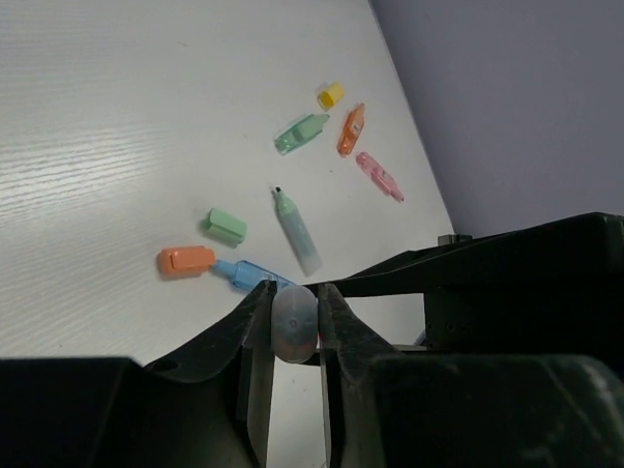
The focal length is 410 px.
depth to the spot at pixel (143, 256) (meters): 0.329
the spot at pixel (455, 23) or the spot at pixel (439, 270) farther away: spot at pixel (455, 23)
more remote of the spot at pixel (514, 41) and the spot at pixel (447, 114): spot at pixel (447, 114)
